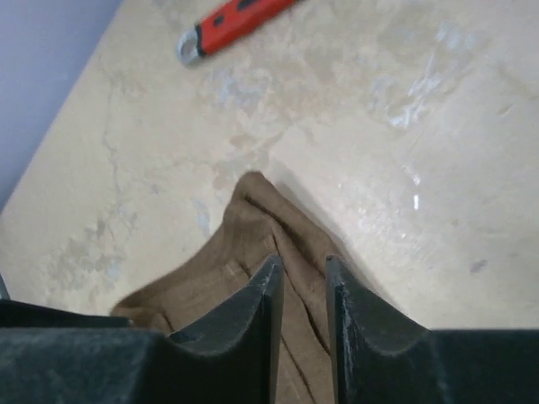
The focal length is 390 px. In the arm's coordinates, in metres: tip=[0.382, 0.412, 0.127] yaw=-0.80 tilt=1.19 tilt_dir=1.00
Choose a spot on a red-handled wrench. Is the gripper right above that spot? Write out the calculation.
Red-handled wrench: at (235, 18)
Going straight down, the gripper lands at: (393, 282)
Gap right in the picture ≈ -0.116 m
Gap up in the picture ≈ 0.223 m
Picture right, in the arm's axes = (cos(yaw), sin(yaw)) = (cos(-0.80), sin(-0.80)) = (0.697, -0.717)
Picture up, in the arm's axes = (-sin(yaw), cos(yaw)) = (0.717, 0.697)
Move = gap right × picture right + gap up × picture up = -0.116 × (0.697, -0.717) + 0.223 × (0.717, 0.697) = (0.079, 0.239) m
Target = tip + move = (0.382, 0.412) + (0.079, 0.239) = (0.461, 0.651) m
Distance to move = √(0.079² + 0.239²) = 0.252 m
Lined up (within 0.02 m)? 0.252 ≥ 0.02, so no
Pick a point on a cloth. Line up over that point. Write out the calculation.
Cloth: at (265, 229)
Going straight down, the gripper lands at: (393, 282)
Gap right in the picture ≈ -0.085 m
Gap up in the picture ≈ 0.040 m
Picture right, in the arm's axes = (cos(yaw), sin(yaw)) = (cos(-0.80), sin(-0.80)) = (0.697, -0.717)
Picture up, in the arm's axes = (-sin(yaw), cos(yaw)) = (0.717, 0.697)
Move = gap right × picture right + gap up × picture up = -0.085 × (0.697, -0.717) + 0.040 × (0.717, 0.697) = (-0.031, 0.089) m
Target = tip + move = (0.382, 0.412) + (-0.031, 0.089) = (0.351, 0.501) m
Distance to move = √((-0.031)² + 0.089²) = 0.094 m
Lined up to begin with (within 0.02 m)? 0.094 ≥ 0.02, so no
